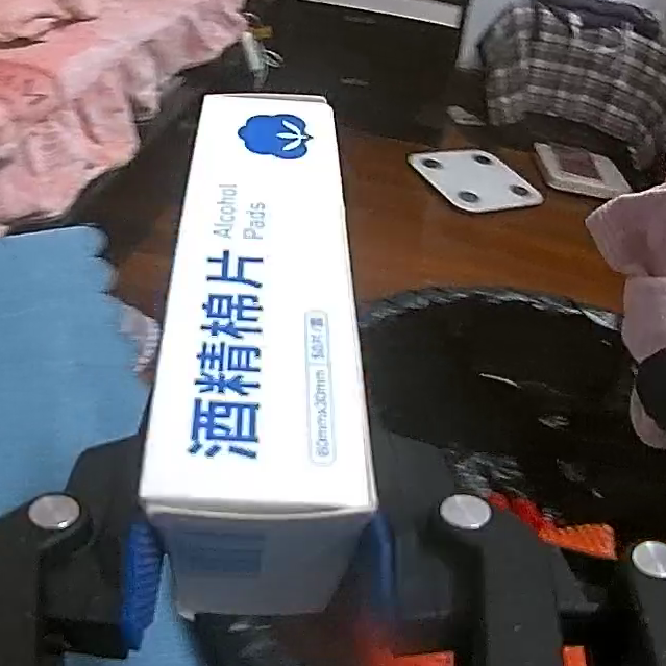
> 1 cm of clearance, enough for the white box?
no
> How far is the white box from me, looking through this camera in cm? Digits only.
7.9
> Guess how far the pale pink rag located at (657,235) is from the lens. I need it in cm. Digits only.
14.8
